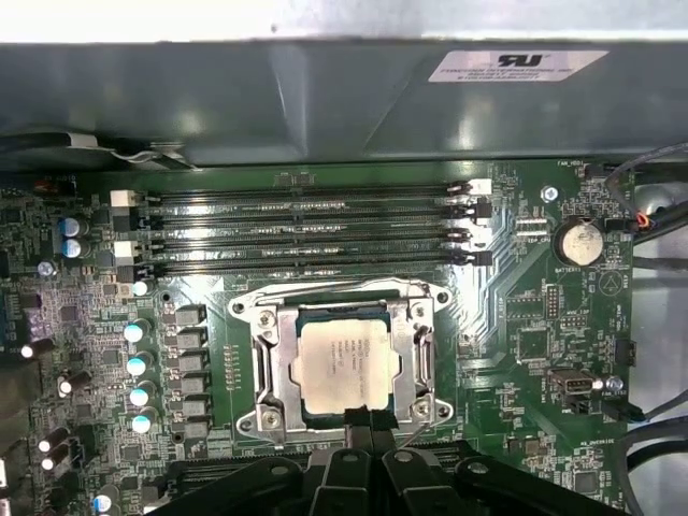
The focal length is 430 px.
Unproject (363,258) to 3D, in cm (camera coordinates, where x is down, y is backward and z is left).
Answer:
(-0.2, -19.7, -0.9)

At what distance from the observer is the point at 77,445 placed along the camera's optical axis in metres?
0.187

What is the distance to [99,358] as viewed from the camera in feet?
0.635

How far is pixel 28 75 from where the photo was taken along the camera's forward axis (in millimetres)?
89

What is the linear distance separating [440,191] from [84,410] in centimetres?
19.2

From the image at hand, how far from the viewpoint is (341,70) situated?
8.5 cm

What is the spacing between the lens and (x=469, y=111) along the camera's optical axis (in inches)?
4.58

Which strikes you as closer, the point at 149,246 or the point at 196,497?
the point at 196,497

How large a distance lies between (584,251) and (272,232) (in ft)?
0.480

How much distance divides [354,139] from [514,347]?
0.431 ft

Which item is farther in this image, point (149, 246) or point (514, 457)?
point (514, 457)

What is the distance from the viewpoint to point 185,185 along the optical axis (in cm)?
18.9

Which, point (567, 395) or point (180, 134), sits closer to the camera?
point (180, 134)

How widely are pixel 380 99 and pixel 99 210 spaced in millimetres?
146

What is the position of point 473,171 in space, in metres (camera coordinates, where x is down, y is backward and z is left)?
(-0.043, -0.197, -0.060)

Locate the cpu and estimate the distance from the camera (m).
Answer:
[344, 368], 0.194 m

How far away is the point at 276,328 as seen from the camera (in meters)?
0.195

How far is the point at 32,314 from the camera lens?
0.189 meters
